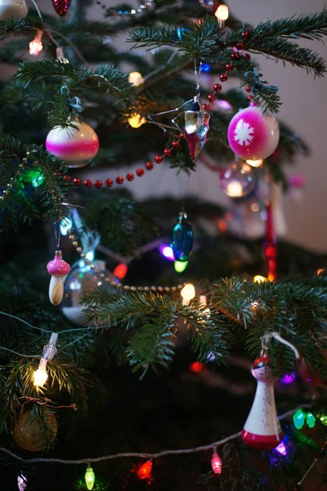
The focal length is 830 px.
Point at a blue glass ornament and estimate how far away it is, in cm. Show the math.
Pixel: (181, 238)
Endpoints: (181, 261), (182, 210)
Span in the image = √((182 − 181)² + (261 − 210)²) = 51 px
Actual span ≈ 6.4 cm
Depth = focal length × actual span ÷ span in the image = 830 × 6.4 ÷ 51 = 104.2 cm
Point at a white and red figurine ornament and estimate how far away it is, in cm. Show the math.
Pixel: (264, 403)
Endpoints: (260, 449), (272, 332)
Span in the image = √((272 − 260)² + (449 − 332)²) = 118 px
Actual span ≈ 11.9 cm
Depth = focal length × actual span ÷ span in the image = 830 × 11.9 ÷ 118 = 83.7 cm
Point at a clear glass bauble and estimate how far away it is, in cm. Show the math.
Pixel: (82, 286)
Endpoints: (68, 318), (97, 260)
Span in the image = √((97 − 68)² + (318 − 260)²) = 65 px
Actual span ≈ 8.1 cm
Depth = focal length × actual span ÷ span in the image = 830 × 8.1 ÷ 65 = 103.4 cm
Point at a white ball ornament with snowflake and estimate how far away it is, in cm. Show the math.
Pixel: (253, 133)
Endpoints: (250, 103), (258, 158)
Span in the image = √((258 − 250)² + (158 − 103)²) = 56 px
Actual span ≈ 6.1 cm
Depth = focal length × actual span ÷ span in the image = 830 × 6.1 ÷ 56 = 90.4 cm
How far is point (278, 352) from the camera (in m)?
0.811
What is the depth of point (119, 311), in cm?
88.3
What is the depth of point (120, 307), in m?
0.889
